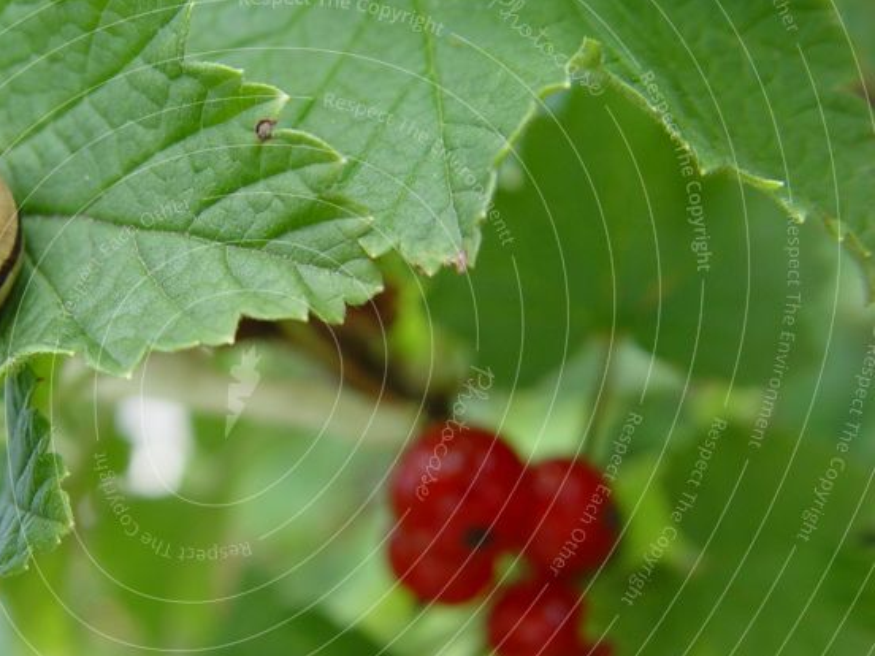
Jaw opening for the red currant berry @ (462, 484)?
Roughly 11 mm

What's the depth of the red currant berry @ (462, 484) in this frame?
Roughly 144 mm

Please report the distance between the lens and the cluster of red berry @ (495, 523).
Roughly 145 mm

